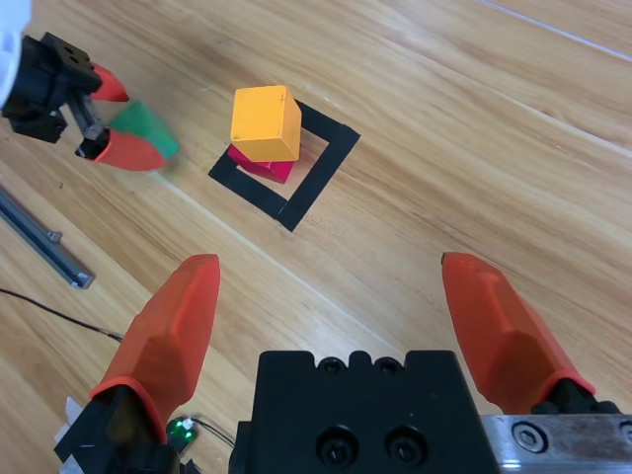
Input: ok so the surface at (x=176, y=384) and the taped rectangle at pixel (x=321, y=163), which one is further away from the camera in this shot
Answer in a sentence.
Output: As for the surface at (x=176, y=384) and the taped rectangle at pixel (x=321, y=163), the farther away is the taped rectangle at pixel (x=321, y=163).
